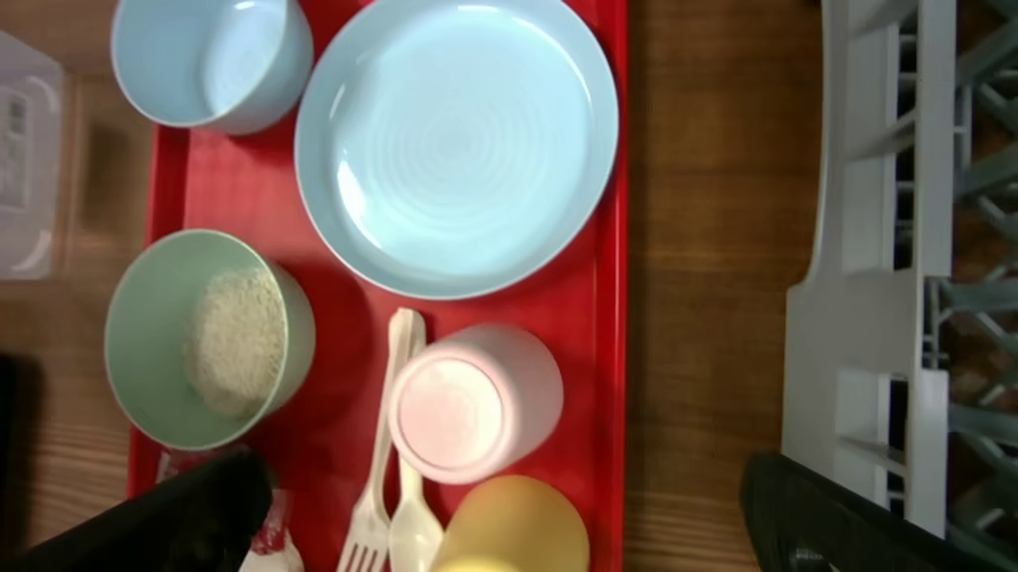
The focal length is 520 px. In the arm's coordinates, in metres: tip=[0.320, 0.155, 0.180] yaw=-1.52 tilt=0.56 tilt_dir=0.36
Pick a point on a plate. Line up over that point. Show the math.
Plate: at (457, 119)
Where the gripper would land: (571, 383)
Offset right in the picture ≈ -0.064 m
Offset up in the picture ≈ 0.151 m
Picture right, in the arm's axes = (cos(yaw), sin(yaw)) = (cos(-1.52), sin(-1.52)) = (0.051, -0.999)
Picture up, in the arm's axes = (-sin(yaw), cos(yaw)) = (0.999, 0.051)
Move = offset right × picture right + offset up × picture up = -0.064 × (0.051, -0.999) + 0.151 × (0.999, 0.051) = (0.148, 0.072) m
Target = tip + move = (0.320, 0.155) + (0.148, 0.072) = (0.468, 0.227) m
Length of the move = √(0.148² + 0.072²) = 0.165 m
Lined up before moving (within 0.02 m)? 0.165 ≥ 0.02, so no
